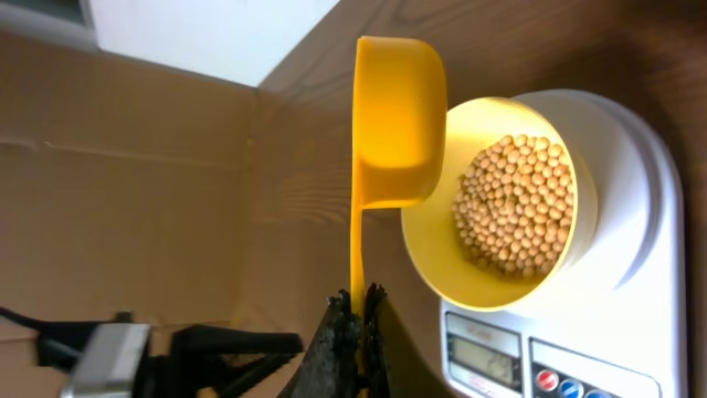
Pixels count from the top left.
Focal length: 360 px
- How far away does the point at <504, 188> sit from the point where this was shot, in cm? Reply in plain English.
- The depth of the point at <504, 188> is 22.6 centimeters.
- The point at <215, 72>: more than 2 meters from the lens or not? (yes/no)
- no
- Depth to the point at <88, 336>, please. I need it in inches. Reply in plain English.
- Measured from the camera, the point at <88, 336> is 7.1 inches away.
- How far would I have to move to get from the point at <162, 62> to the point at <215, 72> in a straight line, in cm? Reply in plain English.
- The 3D distance between the point at <162, 62> and the point at <215, 72> comes to 11.7 centimeters.
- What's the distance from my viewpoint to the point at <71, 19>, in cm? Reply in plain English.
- The distance between the lens and the point at <71, 19> is 71.5 centimeters.
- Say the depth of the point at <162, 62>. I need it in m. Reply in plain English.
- The point at <162, 62> lies at roughly 0.829 meters from the camera.
